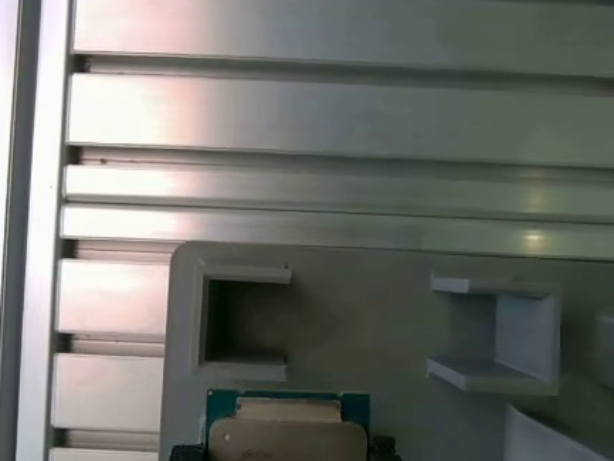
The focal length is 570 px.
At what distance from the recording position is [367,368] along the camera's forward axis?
23.2 cm

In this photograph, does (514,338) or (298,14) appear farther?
(298,14)

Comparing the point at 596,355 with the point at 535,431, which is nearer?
the point at 535,431

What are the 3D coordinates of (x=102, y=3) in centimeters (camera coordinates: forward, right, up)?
(23.7, -8.8, 9.9)

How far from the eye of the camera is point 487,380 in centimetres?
19.8

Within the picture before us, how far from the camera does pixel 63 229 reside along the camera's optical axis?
23.1 centimetres

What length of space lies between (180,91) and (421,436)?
175 mm

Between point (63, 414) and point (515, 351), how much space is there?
0.184m

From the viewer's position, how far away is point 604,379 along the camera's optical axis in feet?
0.780

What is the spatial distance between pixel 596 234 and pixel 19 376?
0.254 m

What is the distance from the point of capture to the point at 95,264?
23.1 cm

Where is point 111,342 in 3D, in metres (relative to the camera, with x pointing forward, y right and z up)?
(0.231, -0.083, -0.047)

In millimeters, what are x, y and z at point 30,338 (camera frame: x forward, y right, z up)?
(226, -117, -46)

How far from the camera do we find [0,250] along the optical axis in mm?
226

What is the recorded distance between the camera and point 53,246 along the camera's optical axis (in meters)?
0.229

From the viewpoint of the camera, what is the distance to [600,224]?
25.3 centimetres

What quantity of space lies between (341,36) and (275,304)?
118 millimetres

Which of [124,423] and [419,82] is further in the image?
[419,82]

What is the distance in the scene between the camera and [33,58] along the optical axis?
0.233 meters

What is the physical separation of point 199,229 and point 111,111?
6.3 cm

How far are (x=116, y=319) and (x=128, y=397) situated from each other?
3.3cm
